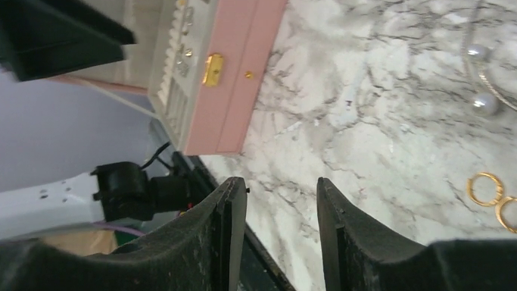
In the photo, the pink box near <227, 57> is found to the left of the gripper.
